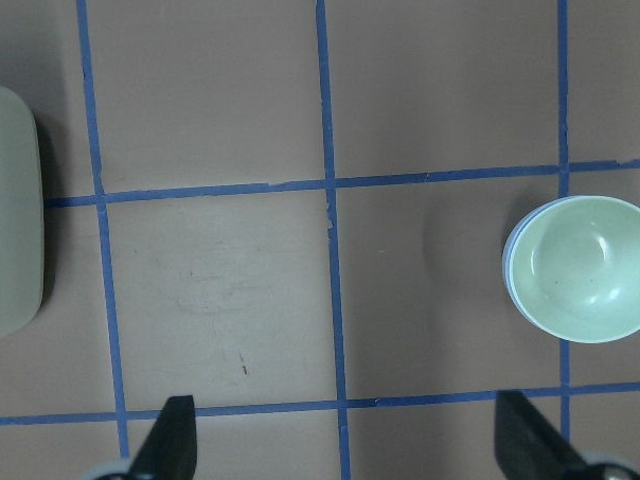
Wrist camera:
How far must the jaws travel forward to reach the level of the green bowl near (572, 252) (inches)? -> 13.9
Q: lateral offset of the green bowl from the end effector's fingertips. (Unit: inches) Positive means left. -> -10.4
